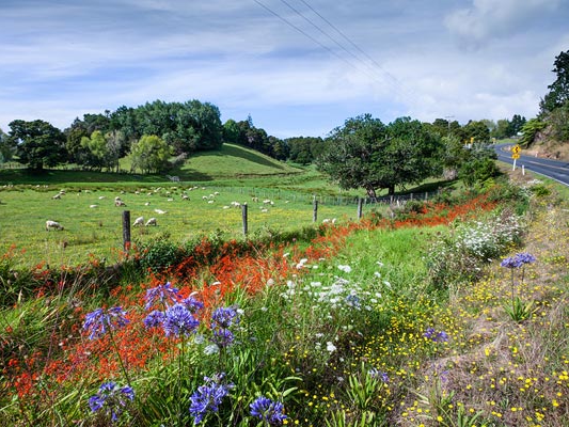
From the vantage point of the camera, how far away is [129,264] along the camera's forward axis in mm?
8302

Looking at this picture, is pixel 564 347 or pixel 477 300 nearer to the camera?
pixel 564 347

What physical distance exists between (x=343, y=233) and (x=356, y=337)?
28.3 ft

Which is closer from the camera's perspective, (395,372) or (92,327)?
(92,327)

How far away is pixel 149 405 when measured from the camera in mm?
2994

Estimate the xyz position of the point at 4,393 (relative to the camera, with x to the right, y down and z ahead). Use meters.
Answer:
(-2.93, 1.88, 3.28)

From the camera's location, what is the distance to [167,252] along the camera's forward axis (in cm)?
890

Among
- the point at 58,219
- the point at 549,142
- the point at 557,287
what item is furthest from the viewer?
the point at 549,142

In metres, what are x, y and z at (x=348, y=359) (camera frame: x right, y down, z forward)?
(0.82, 1.90, 4.39)

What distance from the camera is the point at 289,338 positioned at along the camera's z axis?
174 inches

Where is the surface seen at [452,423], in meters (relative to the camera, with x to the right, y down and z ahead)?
(1.56, 1.96, 3.21)

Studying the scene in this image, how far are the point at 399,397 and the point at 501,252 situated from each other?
7.48 meters

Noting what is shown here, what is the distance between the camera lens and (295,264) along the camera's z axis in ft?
29.7

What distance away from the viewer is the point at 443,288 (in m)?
7.45

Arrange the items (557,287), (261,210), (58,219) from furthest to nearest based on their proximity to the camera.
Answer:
(261,210), (58,219), (557,287)

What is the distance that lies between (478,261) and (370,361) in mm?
5994

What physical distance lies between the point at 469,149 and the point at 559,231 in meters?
41.3

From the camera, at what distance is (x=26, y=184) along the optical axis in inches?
1796

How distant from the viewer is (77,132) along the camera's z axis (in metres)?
68.5

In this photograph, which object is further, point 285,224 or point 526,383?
point 285,224

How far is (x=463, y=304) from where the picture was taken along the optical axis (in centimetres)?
625

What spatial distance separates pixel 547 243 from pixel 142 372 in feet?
34.9

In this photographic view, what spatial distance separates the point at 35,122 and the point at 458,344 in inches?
2842
